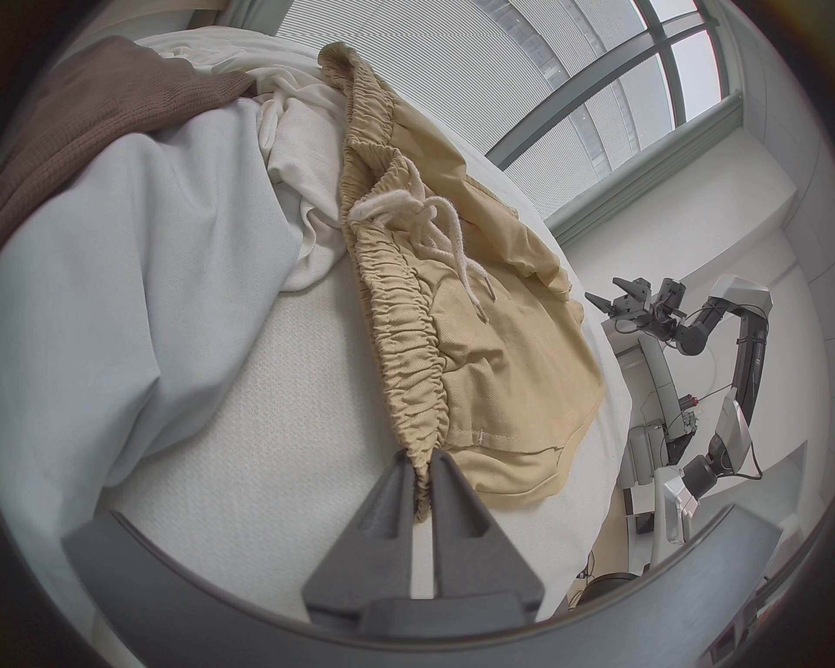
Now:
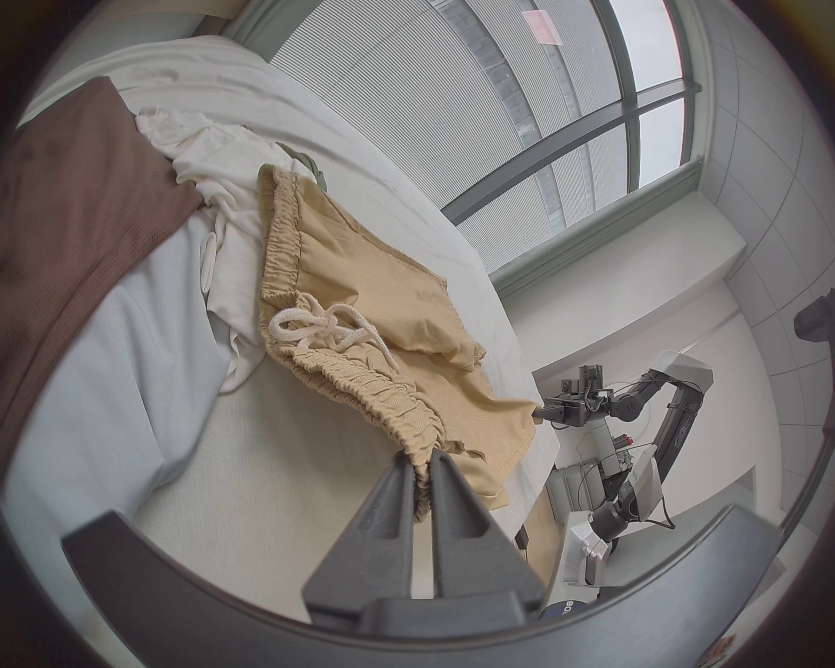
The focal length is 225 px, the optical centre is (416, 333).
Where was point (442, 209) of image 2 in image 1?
[485, 155]
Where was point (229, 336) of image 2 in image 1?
[300, 209]
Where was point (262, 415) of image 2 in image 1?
[355, 321]
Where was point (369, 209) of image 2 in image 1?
hidden
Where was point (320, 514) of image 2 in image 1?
hidden
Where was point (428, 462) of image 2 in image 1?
on the gripper
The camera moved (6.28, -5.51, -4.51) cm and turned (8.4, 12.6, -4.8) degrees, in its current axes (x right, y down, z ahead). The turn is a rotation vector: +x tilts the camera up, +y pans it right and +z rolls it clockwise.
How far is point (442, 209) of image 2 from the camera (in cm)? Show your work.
In image 1: (485, 155)
Lens distortion: too large to triangulate
Estimated depth ≈ 142.2 cm
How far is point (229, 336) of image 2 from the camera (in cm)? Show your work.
In image 1: (300, 209)
Lens distortion: too large to triangulate
Estimated depth ≈ 13.4 cm
